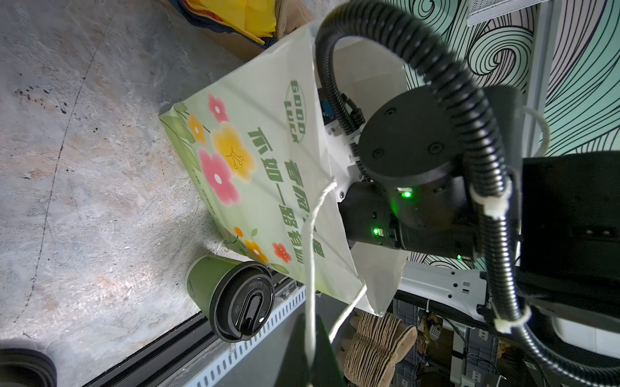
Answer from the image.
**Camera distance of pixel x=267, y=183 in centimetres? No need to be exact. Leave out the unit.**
17

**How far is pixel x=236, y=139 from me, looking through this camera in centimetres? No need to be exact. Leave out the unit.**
17

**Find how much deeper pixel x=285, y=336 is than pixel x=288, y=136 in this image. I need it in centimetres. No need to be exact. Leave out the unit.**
35

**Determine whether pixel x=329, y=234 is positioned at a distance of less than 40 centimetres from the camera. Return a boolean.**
True

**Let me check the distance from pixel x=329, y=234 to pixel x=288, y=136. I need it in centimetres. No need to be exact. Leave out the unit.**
7

